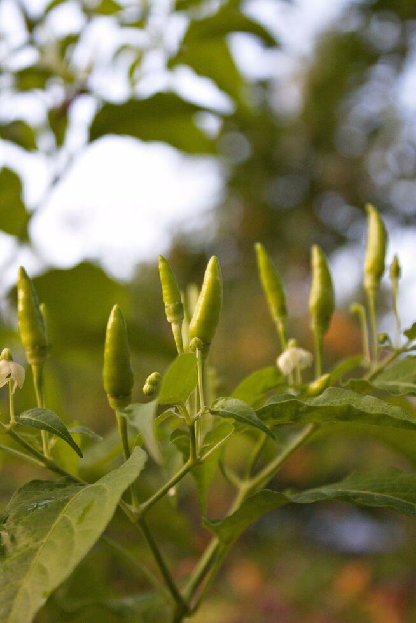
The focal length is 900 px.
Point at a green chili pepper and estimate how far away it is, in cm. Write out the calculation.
Pixel: (117, 362)
Edge pixels: (115, 305), (119, 409)
Span in pixels = √((119 − 115)² + (409 − 305)²) = 104 px
True span ≈ 3.3 cm
Depth = focal length × true span / span in pixels = 900 × 3.3 / 104 = 28.6 cm
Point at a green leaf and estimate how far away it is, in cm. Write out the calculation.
Pixel: (154, 122)
Edge pixels: (96, 116), (212, 141)
Span in pixels = √((212 − 96)² + (141 − 116)²) = 119 px
True span ≈ 6.5 cm
Depth = focal length × true span / span in pixels = 900 × 6.5 / 119 = 49.2 cm
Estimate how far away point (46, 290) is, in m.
0.505
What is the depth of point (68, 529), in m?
0.259
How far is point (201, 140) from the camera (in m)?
0.564
